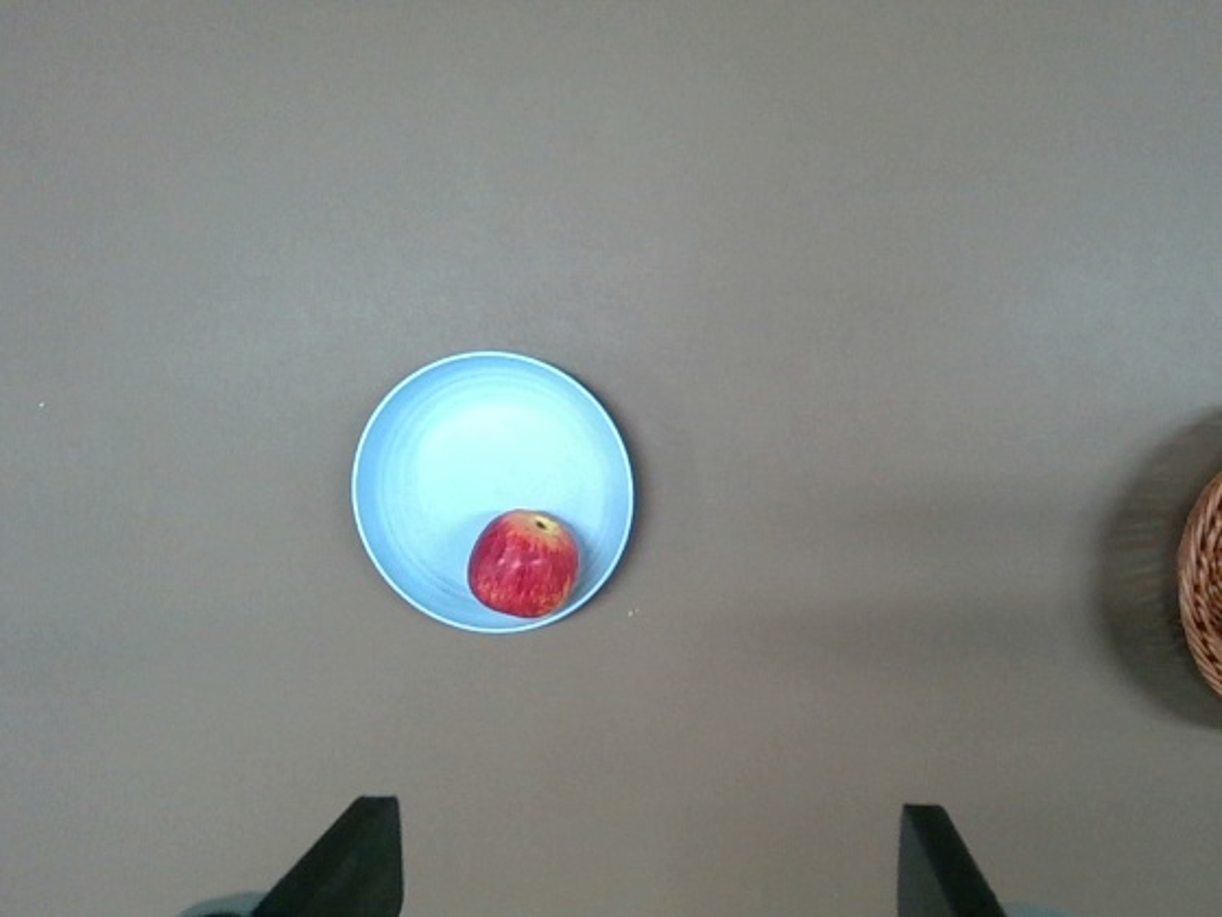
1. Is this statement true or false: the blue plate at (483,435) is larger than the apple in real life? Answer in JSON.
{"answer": "true"}
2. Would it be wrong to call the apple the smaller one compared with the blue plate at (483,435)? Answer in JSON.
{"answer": "no"}
